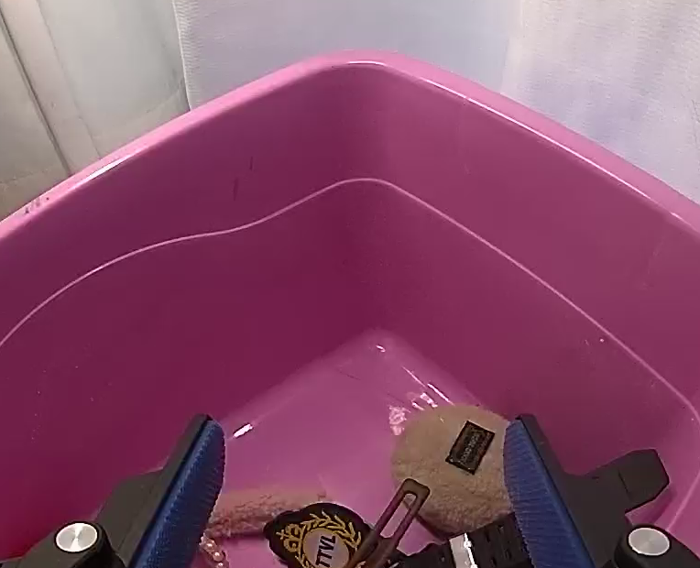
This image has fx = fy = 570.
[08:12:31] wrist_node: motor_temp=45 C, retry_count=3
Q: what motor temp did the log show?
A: the log showed a motor temp of 45 c.
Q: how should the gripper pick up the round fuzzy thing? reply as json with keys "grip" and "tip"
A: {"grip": "gentle pinch across its sides", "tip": "it looks soft, so close slowly and lift straight up"}
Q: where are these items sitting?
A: in the bottom of a pink plastic tub
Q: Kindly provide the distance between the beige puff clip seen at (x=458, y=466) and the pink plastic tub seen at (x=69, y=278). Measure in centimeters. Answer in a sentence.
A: The distance of the beige puff clip seen at (x=458, y=466) from the pink plastic tub seen at (x=69, y=278) is about 19.7 cm.
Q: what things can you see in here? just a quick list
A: fuzzy beige round piece, black and gold crest, brown hair clip, black strap, some beads, fuzzy pinkish-tan strip
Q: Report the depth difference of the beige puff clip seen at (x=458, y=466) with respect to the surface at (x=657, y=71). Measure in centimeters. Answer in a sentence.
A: The additional distance from the camera to the beige puff clip seen at (x=458, y=466), beyond the surface at (x=657, y=71), is 10.4 cm.
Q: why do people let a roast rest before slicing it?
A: resting helps the meat hold onto its juices so less runs out when you cut it.
